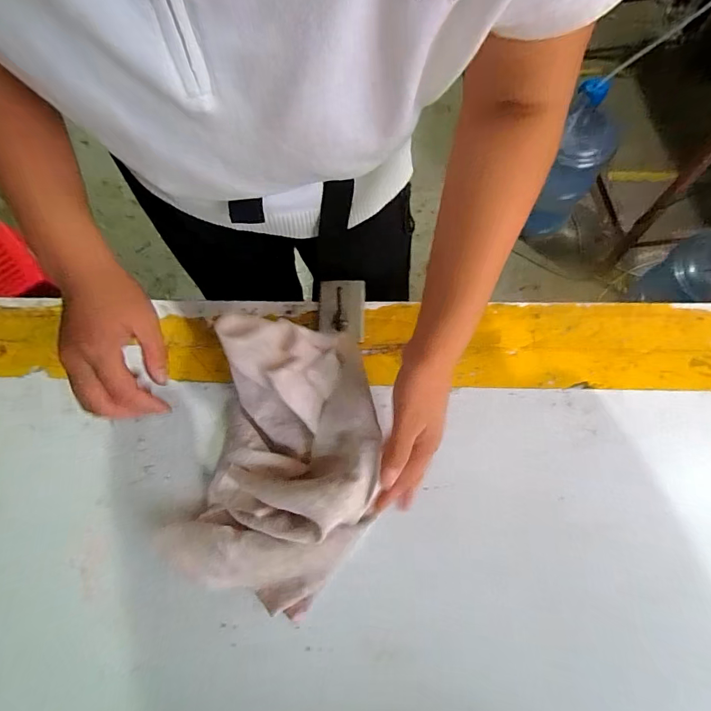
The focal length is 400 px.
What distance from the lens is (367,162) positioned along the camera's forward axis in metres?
0.302

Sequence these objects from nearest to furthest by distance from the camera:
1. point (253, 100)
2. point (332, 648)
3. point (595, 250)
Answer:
1. point (253, 100)
2. point (332, 648)
3. point (595, 250)

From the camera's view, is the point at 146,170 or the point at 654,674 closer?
the point at 146,170

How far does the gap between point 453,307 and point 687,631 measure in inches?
14.93

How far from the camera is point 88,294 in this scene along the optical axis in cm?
31.3

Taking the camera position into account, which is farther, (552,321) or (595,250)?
(595,250)

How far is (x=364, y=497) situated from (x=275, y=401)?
0.448ft

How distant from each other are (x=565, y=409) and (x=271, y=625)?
15.76 inches

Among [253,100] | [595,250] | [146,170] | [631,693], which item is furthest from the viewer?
[595,250]

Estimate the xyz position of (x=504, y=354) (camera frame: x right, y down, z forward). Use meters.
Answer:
(0.177, -0.002, 0.461)

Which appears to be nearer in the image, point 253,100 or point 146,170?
point 253,100

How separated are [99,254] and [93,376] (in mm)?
99

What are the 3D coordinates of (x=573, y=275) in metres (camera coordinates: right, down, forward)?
(0.730, -0.268, 1.294)

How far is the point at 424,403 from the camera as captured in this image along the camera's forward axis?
310 mm

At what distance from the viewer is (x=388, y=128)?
0.262 meters

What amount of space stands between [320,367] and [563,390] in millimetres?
278

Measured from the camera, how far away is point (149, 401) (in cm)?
32.9

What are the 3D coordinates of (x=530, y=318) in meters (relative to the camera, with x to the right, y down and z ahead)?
(0.214, -0.045, 0.476)

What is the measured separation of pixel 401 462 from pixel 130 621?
0.299m

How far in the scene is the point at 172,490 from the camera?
422 millimetres

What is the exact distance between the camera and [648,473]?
41.0cm

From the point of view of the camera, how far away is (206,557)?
1.217 ft

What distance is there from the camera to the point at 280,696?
417mm
